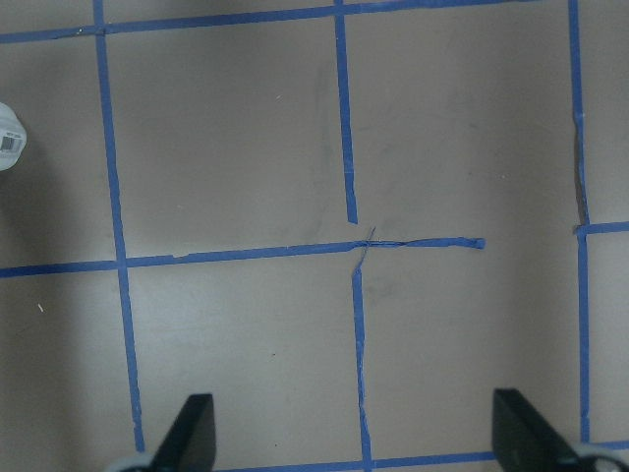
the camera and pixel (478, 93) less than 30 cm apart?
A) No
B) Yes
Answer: A
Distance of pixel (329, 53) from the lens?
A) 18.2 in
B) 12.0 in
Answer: A
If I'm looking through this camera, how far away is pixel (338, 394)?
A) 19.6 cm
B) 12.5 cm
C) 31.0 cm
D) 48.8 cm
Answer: D
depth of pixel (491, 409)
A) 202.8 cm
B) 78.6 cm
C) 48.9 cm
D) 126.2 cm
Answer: C
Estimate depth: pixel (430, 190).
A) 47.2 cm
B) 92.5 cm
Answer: A
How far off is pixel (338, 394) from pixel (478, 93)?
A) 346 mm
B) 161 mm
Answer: A
